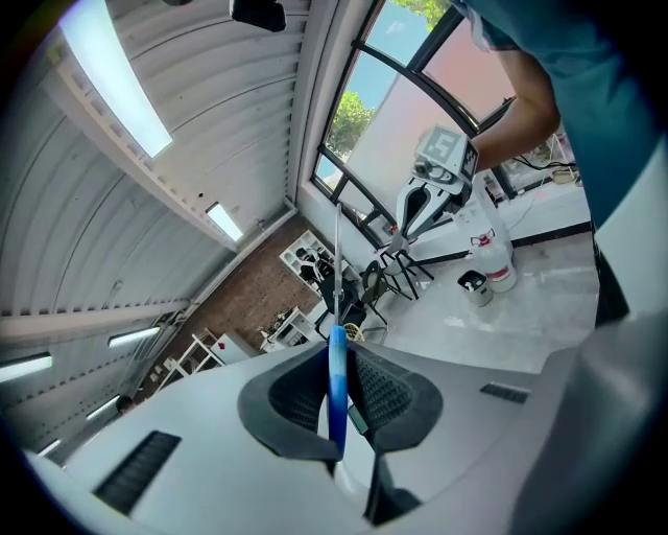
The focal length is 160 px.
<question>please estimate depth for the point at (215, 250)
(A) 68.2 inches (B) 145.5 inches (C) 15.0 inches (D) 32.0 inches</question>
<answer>(B)</answer>
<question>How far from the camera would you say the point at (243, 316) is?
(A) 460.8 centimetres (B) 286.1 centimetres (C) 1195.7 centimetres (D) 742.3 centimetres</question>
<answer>(A)</answer>
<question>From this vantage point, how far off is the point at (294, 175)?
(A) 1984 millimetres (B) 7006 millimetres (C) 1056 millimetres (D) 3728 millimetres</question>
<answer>(D)</answer>
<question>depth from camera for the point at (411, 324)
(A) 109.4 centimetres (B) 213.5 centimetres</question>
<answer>(B)</answer>
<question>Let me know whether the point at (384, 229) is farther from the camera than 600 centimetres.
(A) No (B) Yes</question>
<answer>(A)</answer>
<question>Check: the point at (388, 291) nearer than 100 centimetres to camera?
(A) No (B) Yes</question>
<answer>(A)</answer>
